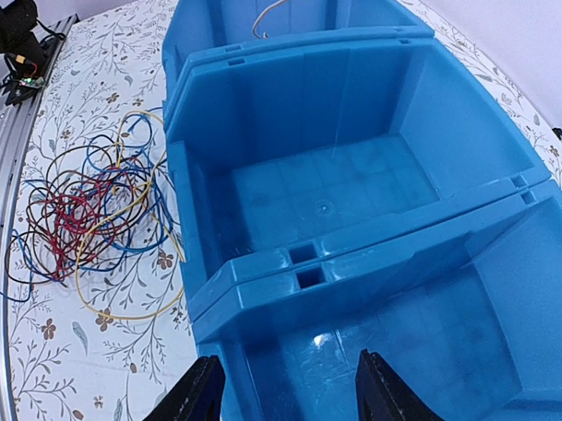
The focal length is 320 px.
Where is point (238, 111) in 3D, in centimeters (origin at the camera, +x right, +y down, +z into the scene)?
(-3.2, -7.4, 22.9)

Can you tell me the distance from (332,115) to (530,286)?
0.211 m

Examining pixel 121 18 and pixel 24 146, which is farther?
pixel 121 18

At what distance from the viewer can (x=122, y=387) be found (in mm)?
195

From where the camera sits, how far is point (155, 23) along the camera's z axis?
0.447 m

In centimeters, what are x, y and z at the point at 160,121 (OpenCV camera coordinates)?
(-13.5, -9.9, 32.4)

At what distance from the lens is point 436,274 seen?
0.207 meters

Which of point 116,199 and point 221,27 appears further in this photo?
point 221,27

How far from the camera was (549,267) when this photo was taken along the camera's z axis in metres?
0.152

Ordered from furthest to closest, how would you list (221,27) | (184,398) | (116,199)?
(221,27), (116,199), (184,398)

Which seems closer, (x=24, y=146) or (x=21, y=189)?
(x=21, y=189)

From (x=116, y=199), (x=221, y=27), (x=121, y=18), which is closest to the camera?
(x=116, y=199)

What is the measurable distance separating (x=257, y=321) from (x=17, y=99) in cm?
52.2

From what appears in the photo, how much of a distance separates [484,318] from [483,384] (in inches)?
2.19

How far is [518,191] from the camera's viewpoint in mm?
143

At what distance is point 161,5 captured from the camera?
0.489m

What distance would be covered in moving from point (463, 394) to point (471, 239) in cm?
13.6

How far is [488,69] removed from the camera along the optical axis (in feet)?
1.255

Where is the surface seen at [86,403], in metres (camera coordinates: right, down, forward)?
(-0.156, 0.155, 0.185)

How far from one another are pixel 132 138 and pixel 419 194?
0.300 meters

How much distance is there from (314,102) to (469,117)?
0.407 ft

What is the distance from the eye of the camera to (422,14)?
1.513ft

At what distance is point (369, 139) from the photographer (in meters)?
0.301
